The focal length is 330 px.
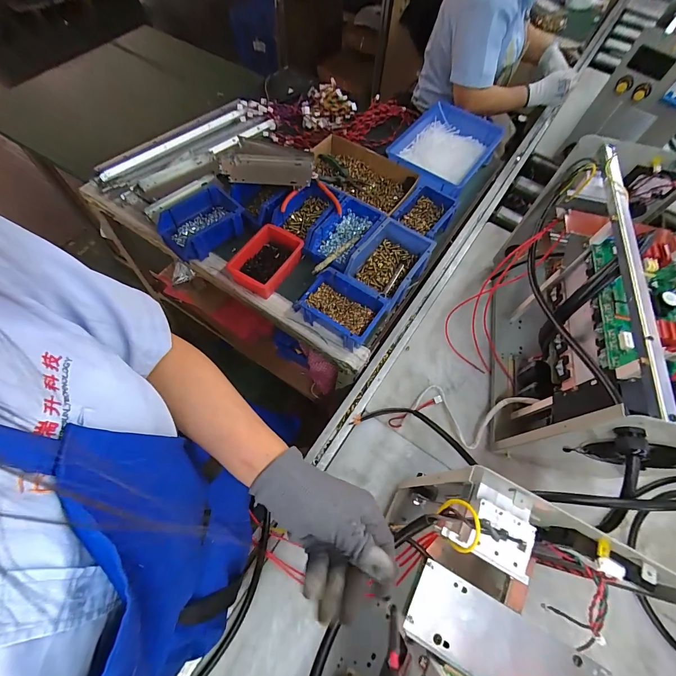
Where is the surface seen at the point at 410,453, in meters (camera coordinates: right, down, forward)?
(0.130, 0.206, 0.598)

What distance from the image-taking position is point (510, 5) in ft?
2.736

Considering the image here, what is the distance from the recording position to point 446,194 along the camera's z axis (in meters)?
0.769

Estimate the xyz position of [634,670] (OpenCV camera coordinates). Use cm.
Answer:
(44.3, 49.7, 49.9)

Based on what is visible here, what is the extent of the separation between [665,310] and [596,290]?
78 mm

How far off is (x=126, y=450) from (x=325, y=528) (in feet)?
0.559

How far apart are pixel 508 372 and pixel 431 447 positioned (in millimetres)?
220

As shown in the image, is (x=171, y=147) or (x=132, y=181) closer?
(x=132, y=181)

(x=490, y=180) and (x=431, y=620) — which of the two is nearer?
(x=431, y=620)

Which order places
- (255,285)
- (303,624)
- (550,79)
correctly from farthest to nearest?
(550,79) → (255,285) → (303,624)

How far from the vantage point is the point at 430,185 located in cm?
76.0

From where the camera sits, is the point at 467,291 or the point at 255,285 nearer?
the point at 255,285

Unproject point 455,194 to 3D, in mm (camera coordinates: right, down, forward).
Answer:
(271, -331, 771)

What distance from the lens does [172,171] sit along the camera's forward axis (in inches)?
31.14

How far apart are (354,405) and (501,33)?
3.467 ft

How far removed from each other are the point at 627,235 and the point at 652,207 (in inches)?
9.56

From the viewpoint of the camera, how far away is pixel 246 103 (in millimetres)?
878

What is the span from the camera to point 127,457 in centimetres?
23.3

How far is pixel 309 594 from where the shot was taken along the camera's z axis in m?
0.263

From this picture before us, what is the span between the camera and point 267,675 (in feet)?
1.512

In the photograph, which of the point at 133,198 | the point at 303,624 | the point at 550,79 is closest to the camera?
the point at 303,624

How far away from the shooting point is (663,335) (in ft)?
1.366

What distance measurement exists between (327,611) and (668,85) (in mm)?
1168
